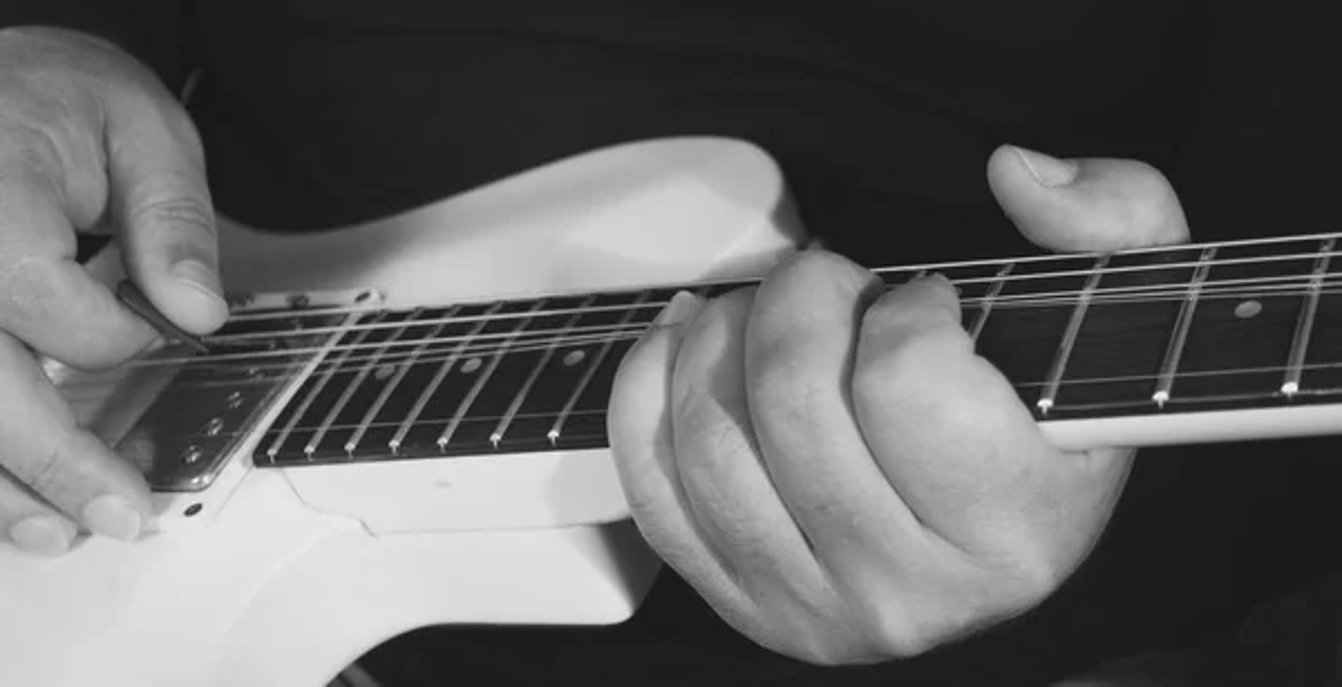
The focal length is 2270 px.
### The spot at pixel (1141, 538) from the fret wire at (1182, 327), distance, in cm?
Roughly 23.4cm in a straight line.

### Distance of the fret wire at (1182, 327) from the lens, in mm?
Roughly 678mm.

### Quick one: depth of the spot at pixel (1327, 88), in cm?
That's 87.6cm.

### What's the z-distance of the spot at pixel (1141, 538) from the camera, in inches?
Roughly 35.2in from the viewpoint.

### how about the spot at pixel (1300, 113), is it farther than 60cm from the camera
Yep.

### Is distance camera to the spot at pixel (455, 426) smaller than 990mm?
Yep.

